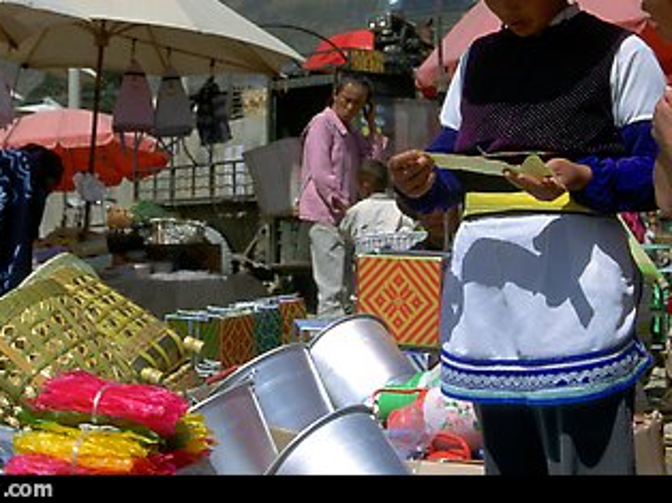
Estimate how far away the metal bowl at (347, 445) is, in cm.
275.8
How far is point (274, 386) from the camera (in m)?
3.598
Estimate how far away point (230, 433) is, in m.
3.330
